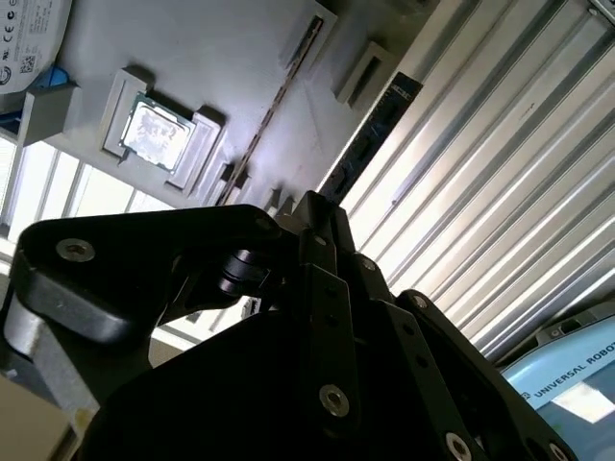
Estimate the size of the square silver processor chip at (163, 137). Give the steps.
Physical size ≈ 3.6 cm
Opposite edges: (129, 119), (184, 149)
Size in the image = √((184 - 129)² + (149 - 119)²) = 63 px
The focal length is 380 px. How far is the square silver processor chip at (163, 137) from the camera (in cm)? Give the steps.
Depth = focal length × physical size / size in the image = 380 × 3.6 / 63 = 21.7 cm
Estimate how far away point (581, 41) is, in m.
0.22
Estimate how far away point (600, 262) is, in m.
0.29
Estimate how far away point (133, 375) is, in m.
0.07
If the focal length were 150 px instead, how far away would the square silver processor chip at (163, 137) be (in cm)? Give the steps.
Depth = focal length × physical size / size in the image = 150 × 3.6 / 63 = 8.6 cm
